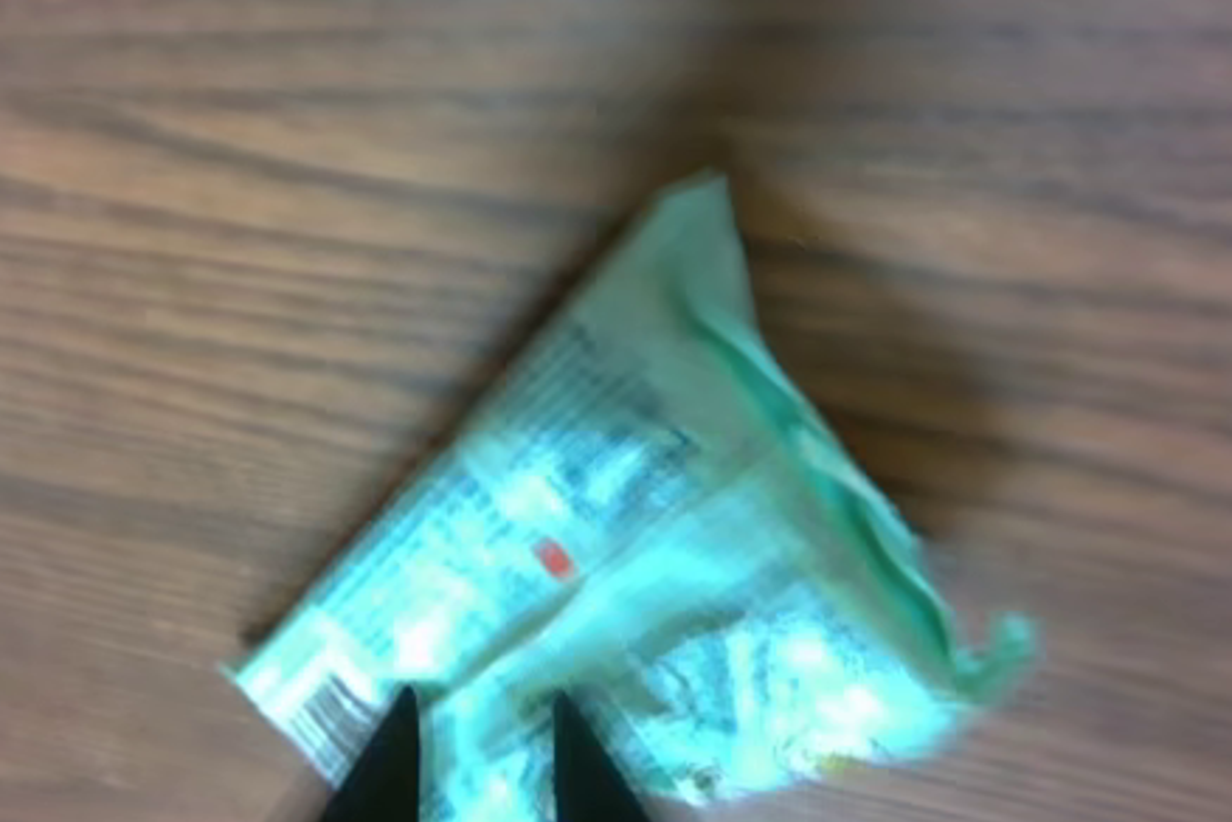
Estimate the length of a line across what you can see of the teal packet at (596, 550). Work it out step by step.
Actual span ≈ 6.7 cm
Opposite edges: (466, 420), (822, 776)
Span in pixels = sqrt((822 - 466)^2 + (776 - 420)^2) = 503 px
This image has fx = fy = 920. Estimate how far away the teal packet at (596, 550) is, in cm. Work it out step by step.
Depth = focal length * actual span / span in pixels = 920 * 6.7 / 503 = 12.3 cm
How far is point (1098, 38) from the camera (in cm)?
10.2
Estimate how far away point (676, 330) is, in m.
0.11
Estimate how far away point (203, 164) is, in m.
0.14
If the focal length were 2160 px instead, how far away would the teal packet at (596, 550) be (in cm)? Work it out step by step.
Depth = focal length * actual span / span in pixels = 2160 * 6.7 / 503 = 28.8 cm
